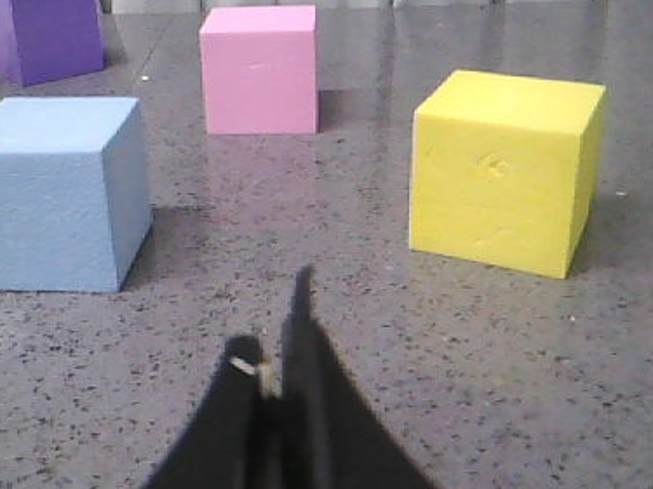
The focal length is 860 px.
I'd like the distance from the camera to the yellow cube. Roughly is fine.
roughly 32 cm
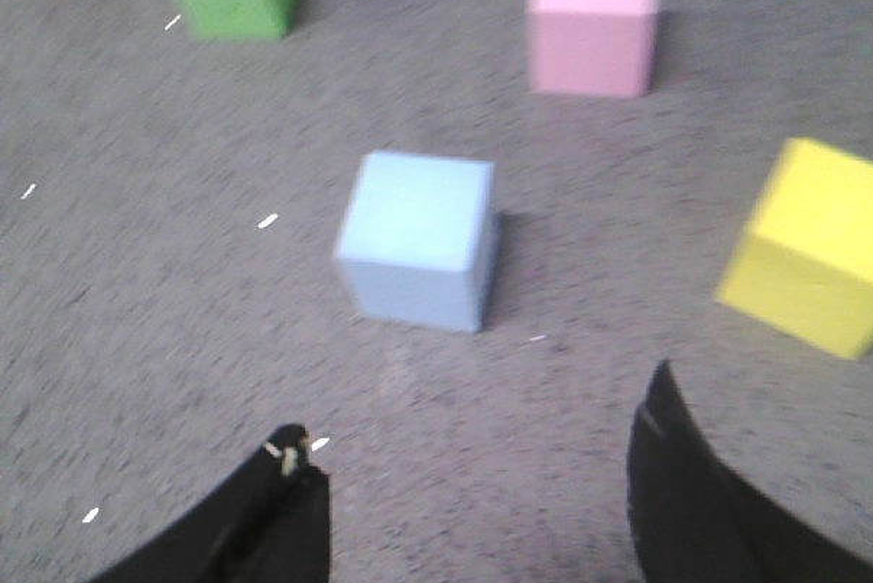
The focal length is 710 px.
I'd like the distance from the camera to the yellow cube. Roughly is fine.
roughly 29 cm
